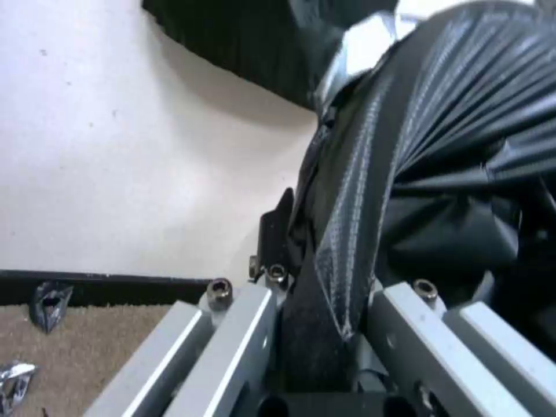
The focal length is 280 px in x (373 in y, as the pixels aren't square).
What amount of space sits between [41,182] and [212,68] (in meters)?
0.264

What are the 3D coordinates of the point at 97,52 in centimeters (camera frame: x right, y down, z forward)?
(-21.3, -14.1, 33.2)

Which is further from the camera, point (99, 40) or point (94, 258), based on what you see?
point (94, 258)

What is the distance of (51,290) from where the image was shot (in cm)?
46.8

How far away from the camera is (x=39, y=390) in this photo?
1.347ft

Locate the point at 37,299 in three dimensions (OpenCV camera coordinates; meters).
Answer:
(-0.394, 0.108, 0.459)

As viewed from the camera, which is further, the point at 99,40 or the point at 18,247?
the point at 18,247

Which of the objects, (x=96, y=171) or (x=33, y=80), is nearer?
(x=33, y=80)

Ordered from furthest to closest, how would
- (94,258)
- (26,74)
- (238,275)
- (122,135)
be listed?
(238,275)
(94,258)
(122,135)
(26,74)

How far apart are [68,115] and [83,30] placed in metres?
0.087

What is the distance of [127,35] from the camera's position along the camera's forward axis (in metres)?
0.333

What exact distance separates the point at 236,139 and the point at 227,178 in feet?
0.188

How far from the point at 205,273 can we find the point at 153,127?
0.270m

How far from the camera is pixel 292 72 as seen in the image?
358mm

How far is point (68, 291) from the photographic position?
48.2 centimetres

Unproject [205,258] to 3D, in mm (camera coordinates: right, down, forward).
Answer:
(-143, 70, 565)

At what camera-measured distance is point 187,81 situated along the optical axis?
38.5cm

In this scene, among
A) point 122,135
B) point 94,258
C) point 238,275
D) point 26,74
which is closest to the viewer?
point 26,74

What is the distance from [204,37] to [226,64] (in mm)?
35

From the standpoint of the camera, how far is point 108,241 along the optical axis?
0.473 metres

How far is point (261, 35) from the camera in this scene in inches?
12.87

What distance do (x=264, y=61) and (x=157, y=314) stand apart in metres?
0.428

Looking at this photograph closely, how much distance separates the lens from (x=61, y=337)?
0.464m
